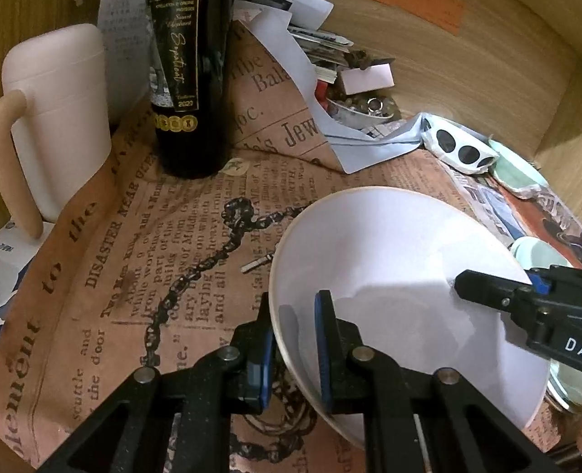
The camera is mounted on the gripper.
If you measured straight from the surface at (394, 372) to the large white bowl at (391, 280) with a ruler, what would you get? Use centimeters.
11.0
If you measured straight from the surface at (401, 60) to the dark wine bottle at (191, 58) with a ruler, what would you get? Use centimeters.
34.5
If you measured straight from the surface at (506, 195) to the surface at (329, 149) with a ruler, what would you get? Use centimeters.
33.4
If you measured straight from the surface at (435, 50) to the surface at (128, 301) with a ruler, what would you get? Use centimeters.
50.7
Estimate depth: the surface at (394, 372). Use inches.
2.7
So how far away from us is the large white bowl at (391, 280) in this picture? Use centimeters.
17.2
